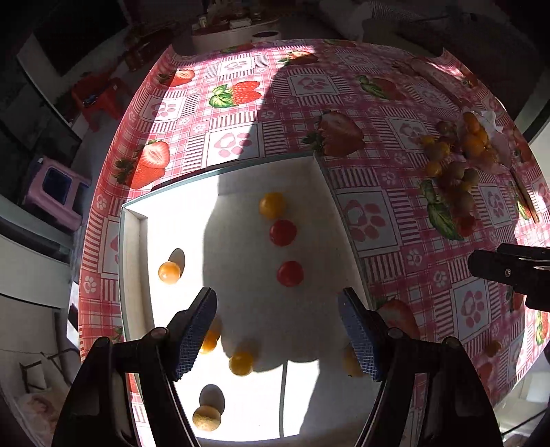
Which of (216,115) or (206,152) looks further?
(216,115)

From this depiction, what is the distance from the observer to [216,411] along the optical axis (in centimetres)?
13.5

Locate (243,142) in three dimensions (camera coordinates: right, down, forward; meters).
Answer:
(-0.041, -0.113, 0.242)

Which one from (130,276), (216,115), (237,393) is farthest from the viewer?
(216,115)

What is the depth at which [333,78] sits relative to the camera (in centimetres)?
28.6

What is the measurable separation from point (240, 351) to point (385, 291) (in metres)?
0.142

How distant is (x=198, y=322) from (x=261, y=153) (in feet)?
0.658

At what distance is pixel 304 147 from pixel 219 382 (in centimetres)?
26.2

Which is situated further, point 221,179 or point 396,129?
point 396,129

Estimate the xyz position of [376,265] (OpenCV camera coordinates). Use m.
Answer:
(0.093, 0.029, 0.183)

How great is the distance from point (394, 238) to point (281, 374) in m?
0.166

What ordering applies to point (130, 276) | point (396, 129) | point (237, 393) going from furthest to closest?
point (396, 129)
point (130, 276)
point (237, 393)

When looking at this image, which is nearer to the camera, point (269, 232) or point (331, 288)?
point (331, 288)

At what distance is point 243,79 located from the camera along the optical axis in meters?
0.300

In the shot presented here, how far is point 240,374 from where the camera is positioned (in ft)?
0.469

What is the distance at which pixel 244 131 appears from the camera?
24.9 centimetres

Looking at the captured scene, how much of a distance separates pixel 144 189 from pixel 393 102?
39.5 centimetres

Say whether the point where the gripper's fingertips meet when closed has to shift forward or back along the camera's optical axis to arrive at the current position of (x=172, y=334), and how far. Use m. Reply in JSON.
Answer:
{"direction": "back", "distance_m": 0.058}

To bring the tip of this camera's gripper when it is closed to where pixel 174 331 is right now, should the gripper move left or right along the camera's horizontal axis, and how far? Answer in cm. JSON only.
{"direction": "left", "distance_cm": 4.2}

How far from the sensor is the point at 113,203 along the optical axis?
0.199 meters

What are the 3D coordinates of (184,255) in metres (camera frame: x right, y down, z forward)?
(-0.091, 0.021, 0.194)

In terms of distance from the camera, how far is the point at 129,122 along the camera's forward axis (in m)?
0.226

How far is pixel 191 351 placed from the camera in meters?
0.077

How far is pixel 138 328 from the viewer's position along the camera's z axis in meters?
0.159

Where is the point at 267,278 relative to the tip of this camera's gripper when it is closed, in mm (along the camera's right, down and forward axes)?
(-8, 3, 51)

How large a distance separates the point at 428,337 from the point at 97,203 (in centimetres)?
37.9

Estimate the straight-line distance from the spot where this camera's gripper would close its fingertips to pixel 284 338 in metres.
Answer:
0.063
